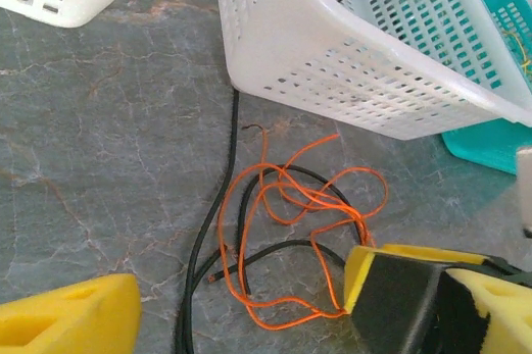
Give the distance from the end effector fingertips to the white basket at (312, 53). Report lengths in centimeters. Format: JSON

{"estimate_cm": 14.0}

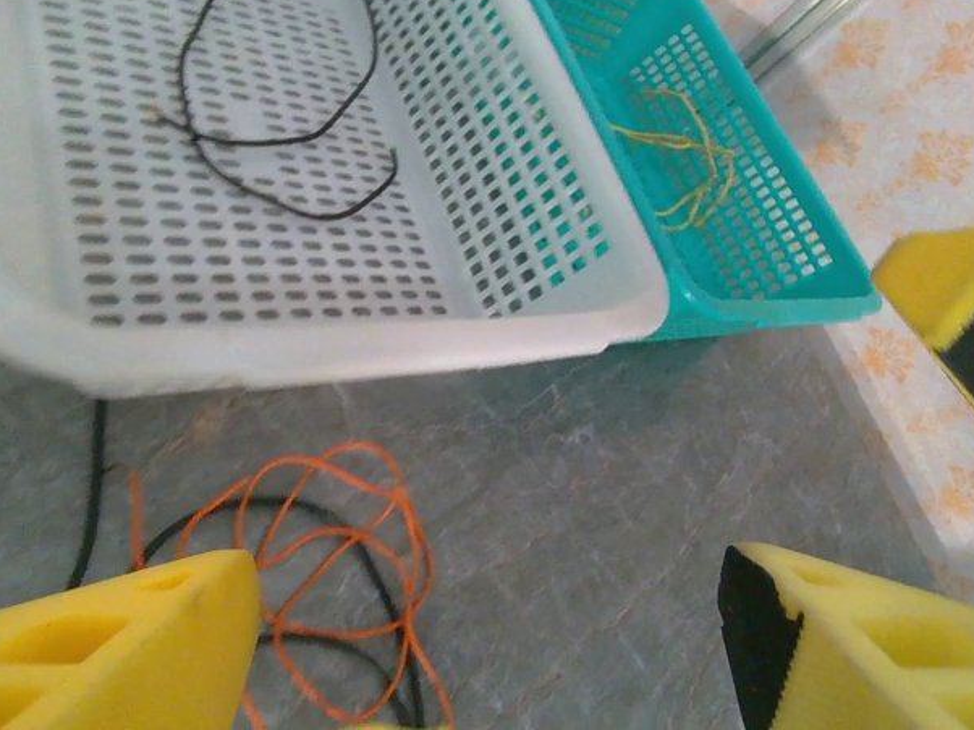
Give the distance from the end effector fingertips to the white slotted plastic basket at (128, 275). Report lengths in centimeters. Format: JSON

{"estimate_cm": 22.4}

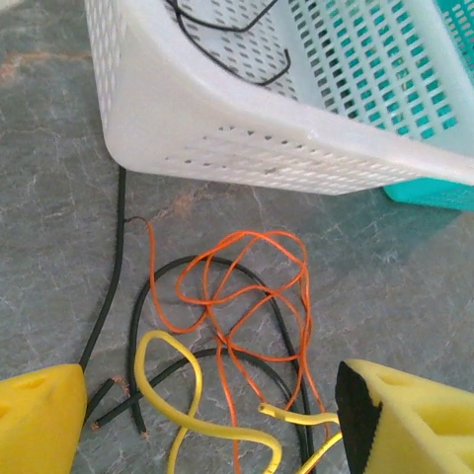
Give the distance from the end effector fingertips to the white slotted plastic basket at (374, 108). Report lengths in centimeters. Format: JSON

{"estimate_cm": 27.5}

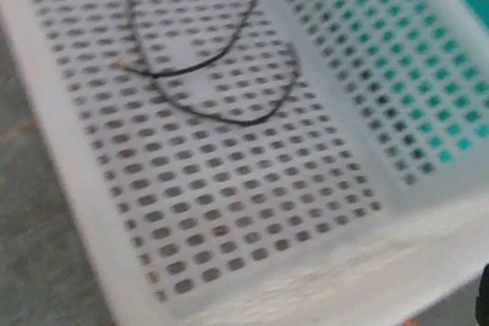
Give the distance from the end effector fingertips to the white basket at (268, 247). Report lengths in centimeters. Format: JSON

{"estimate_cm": 21.7}

